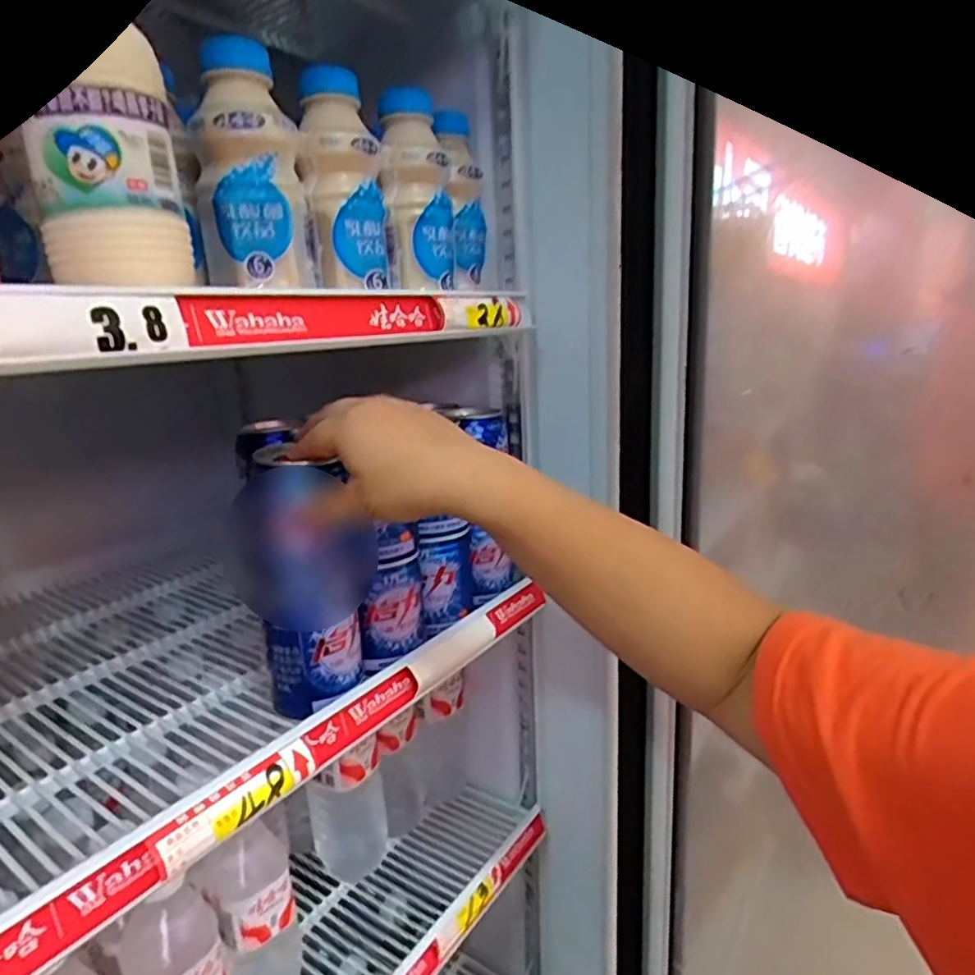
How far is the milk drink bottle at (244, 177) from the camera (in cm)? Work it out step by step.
Edge pixels: (230, 34), (262, 289)
True size ~ 16.2 cm
Apparent size = sqrt((262 - 230)**2 + (289 - 34)**2) = 257 px
Focal length ~ 660 px
Depth = focal length * true size / apparent size = 660 * 16.2 / 257 = 41.6 cm
